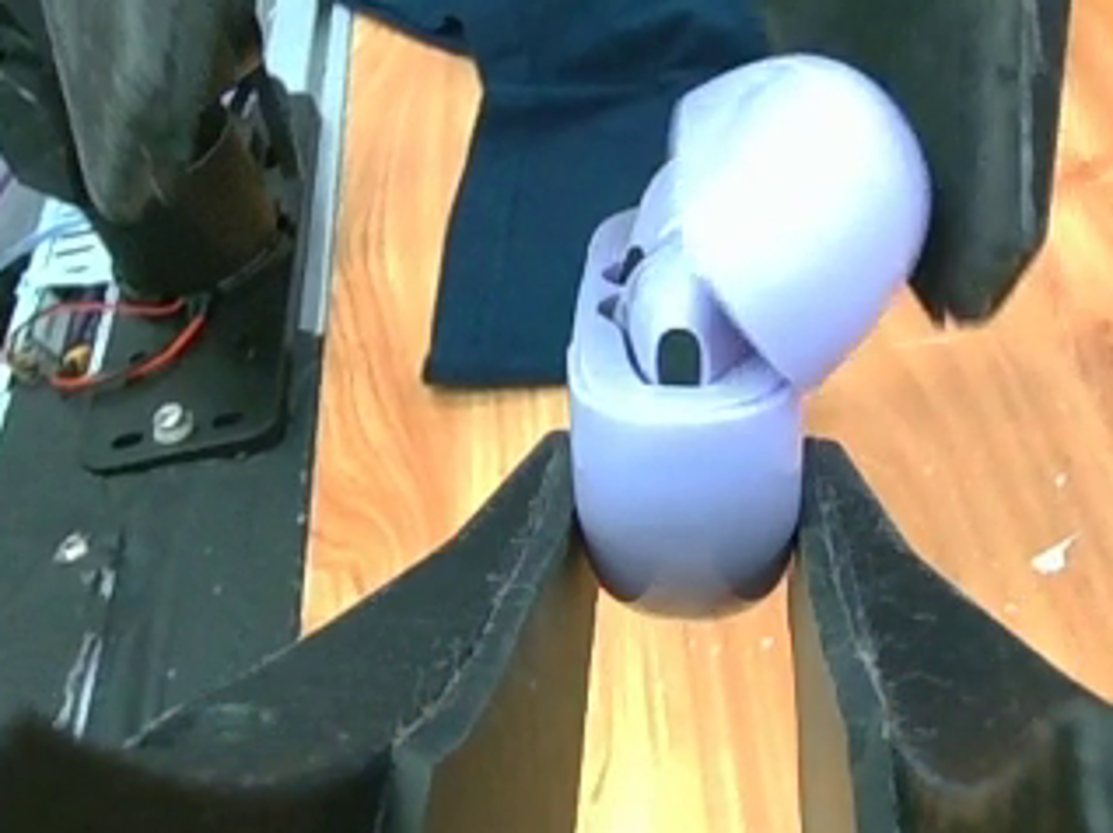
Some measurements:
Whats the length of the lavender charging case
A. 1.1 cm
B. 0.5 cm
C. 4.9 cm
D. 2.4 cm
C
